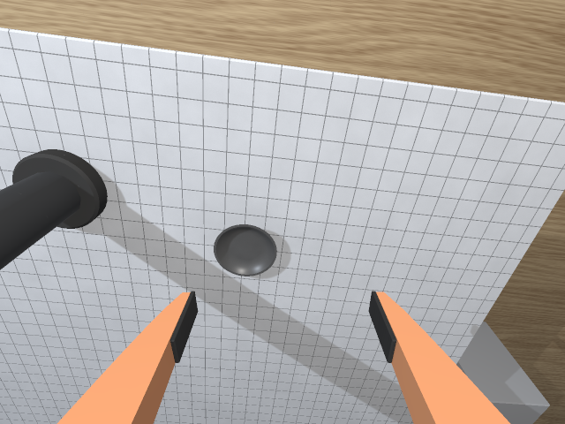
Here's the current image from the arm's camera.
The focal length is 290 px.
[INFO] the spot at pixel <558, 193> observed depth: 34.0 cm
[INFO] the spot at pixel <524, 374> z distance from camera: 124.2 cm
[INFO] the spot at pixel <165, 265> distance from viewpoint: 38.7 cm
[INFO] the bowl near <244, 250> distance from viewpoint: 37.2 cm
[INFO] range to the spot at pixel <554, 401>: 183.2 cm
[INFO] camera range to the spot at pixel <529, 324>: 151.0 cm
